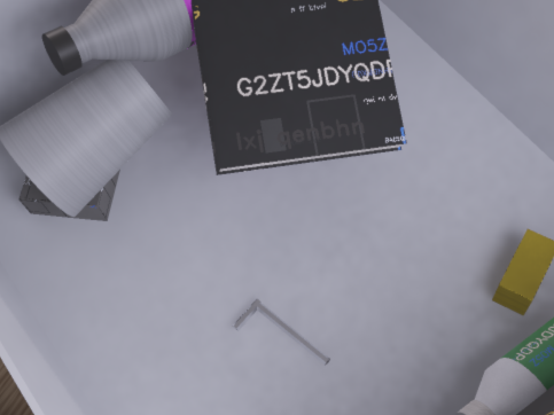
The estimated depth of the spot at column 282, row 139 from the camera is 527mm.
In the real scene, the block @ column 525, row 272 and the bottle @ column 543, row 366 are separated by 89mm, point to point.
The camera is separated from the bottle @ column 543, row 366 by 492mm.
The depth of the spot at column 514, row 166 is 636mm.
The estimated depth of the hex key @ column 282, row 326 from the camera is 591mm.
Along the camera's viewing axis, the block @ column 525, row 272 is 564mm out.
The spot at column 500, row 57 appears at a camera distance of 611mm.
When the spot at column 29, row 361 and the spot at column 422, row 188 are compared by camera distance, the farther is the spot at column 422, row 188.
